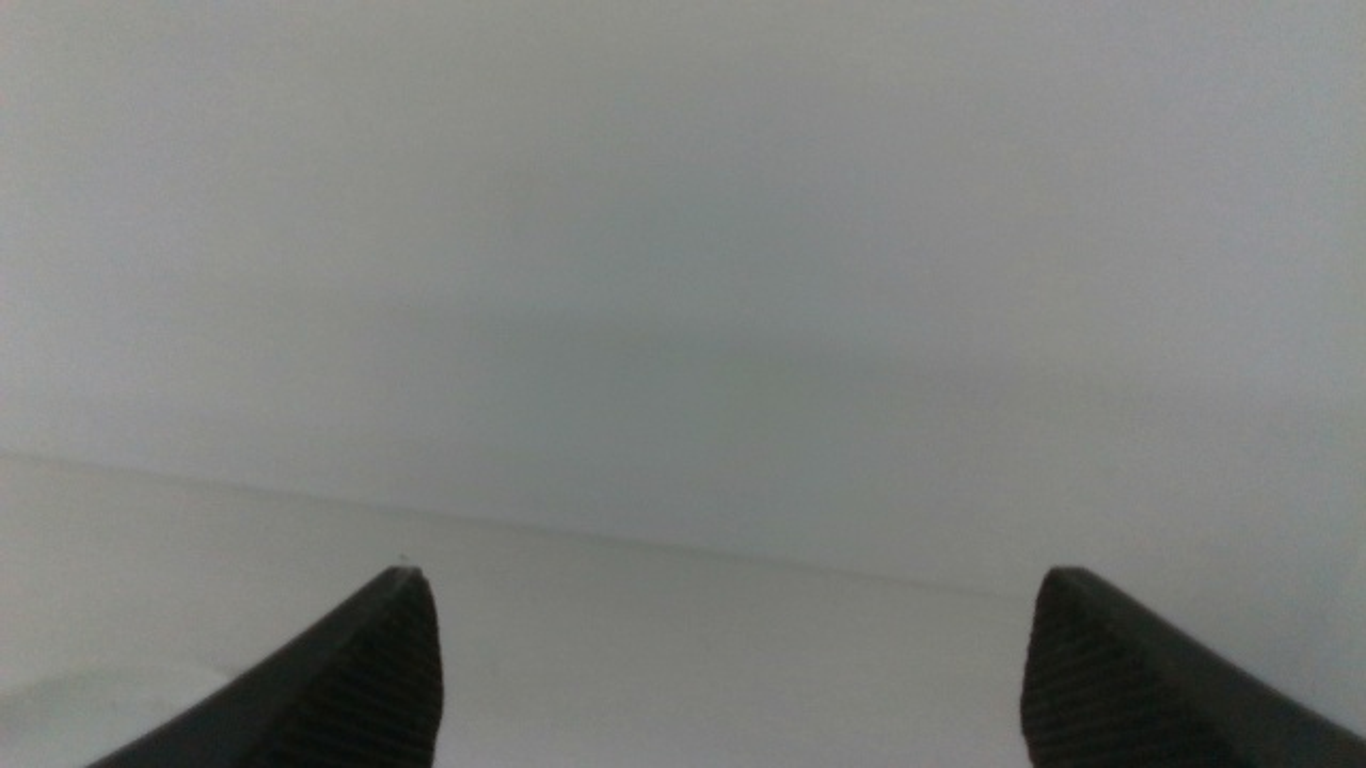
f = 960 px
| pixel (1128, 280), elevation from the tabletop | 24.1 centimeters |
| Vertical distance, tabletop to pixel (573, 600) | 0.0 centimeters |
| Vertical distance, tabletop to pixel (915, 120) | 32.0 centimeters |
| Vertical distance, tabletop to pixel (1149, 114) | 33.6 centimeters |
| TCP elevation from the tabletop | 34.2 centimeters |
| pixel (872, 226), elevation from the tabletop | 25.6 centimeters |
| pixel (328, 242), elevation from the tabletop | 20.7 centimeters |
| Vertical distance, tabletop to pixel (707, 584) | 0.0 centimeters |
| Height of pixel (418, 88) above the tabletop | 31.0 centimeters |
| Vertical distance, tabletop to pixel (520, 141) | 28.5 centimeters |
